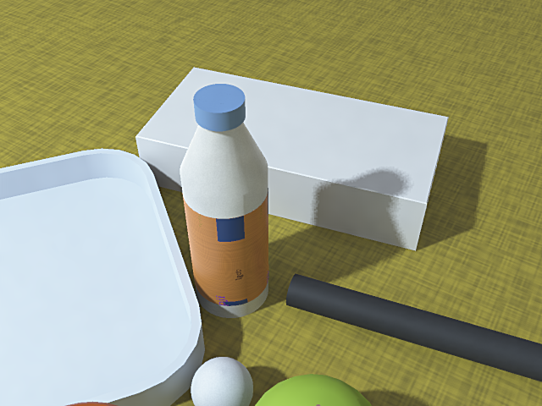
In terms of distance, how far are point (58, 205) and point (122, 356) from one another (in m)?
0.173

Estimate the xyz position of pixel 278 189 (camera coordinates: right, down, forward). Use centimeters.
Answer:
(0.6, -1.2, 51.3)

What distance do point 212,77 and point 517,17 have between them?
0.444 meters

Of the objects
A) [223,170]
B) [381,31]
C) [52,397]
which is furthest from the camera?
[381,31]

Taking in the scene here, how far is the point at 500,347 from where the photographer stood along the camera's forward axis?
1.354 ft

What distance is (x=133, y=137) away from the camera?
61.7 centimetres

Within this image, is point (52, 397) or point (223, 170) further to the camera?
point (52, 397)

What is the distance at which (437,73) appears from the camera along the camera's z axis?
0.703 m

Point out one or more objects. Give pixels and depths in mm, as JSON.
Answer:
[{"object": "bottle", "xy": [226, 205], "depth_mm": 379}]

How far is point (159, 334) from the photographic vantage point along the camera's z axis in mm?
445

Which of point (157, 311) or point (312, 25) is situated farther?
point (312, 25)

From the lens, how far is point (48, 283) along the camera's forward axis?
479mm

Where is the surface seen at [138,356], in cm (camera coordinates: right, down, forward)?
(-9.3, 10.8, 43.2)

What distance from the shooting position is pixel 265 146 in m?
0.519

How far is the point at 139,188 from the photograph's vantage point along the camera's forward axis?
55.8cm

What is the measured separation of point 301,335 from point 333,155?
0.153 meters

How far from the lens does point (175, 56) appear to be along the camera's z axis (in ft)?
2.395

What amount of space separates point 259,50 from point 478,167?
30.2 cm
